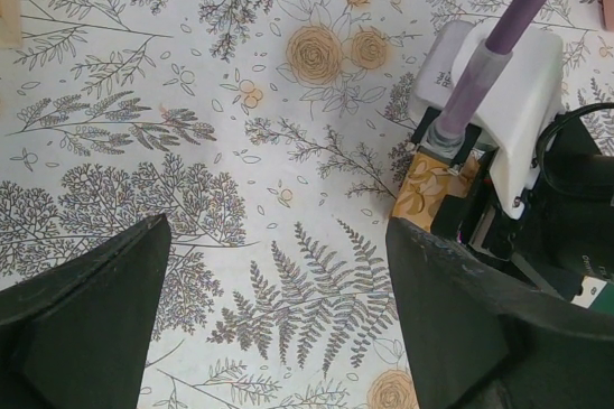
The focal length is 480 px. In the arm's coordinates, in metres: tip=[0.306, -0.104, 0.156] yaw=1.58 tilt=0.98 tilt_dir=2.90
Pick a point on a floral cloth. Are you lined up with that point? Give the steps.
Floral cloth: pixel (236, 15)
Spot straight below the gripper: (192, 211)
Error right in the image ~ 0.025 m
Error up in the image ~ 0.121 m
Image right, in the arm's axes = (cos(yaw), sin(yaw)) = (cos(1.58), sin(1.58)) = (-0.009, 1.000)
Image up, in the arm's axes = (-sin(yaw), cos(yaw)) = (-1.000, -0.009)
Move = error right * image right + error up * image up = 0.025 * (-0.009, 1.000) + 0.121 * (-1.000, -0.009) = (-0.121, 0.024) m
New position = tip + move = (0.306, -0.104) + (-0.121, 0.024) = (0.185, -0.080) m
Distance to move = sqrt((-0.121)**2 + 0.024**2) = 0.123 m
Lined up (within 0.02 m)? 0.123 >= 0.02, so no
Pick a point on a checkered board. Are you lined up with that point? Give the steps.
Checkered board: pixel (608, 298)
Spot straight below the gripper: (192, 211)
Error right in the image ~ 0.343 m
Error up in the image ~ -0.075 m
Image right, in the arm's axes = (cos(yaw), sin(yaw)) = (cos(1.58), sin(1.58)) = (-0.009, 1.000)
Image up, in the arm's axes = (-sin(yaw), cos(yaw)) = (-1.000, -0.009)
Move = error right * image right + error up * image up = 0.343 * (-0.009, 1.000) + (-0.075) * (-1.000, -0.009) = (0.072, 0.344) m
New position = tip + move = (0.306, -0.104) + (0.072, 0.344) = (0.378, 0.240) m
Distance to move = sqrt(0.072**2 + 0.344**2) = 0.351 m
Lined up (within 0.02 m)? 0.351 >= 0.02, so no
